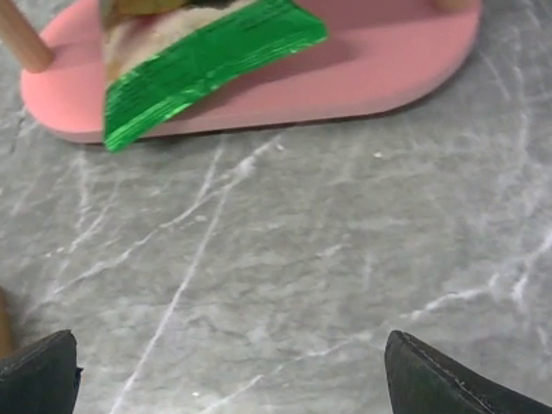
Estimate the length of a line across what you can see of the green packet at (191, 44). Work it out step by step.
Physical size: about 16.4 cm
Endpoints: (104, 52), (326, 32)
Apparent size = sqrt((326 - 104)^2 + (52 - 32)^2) = 223 px
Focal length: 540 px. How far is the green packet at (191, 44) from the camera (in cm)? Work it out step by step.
Depth = focal length * physical size / apparent size = 540 * 16.4 / 223 = 39.7 cm
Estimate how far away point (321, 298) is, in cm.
36.6
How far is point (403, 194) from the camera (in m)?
0.381
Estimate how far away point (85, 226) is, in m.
0.442
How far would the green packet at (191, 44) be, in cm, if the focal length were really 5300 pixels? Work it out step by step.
Depth = focal length * physical size / apparent size = 5300 * 16.4 / 223 = 389.8 cm
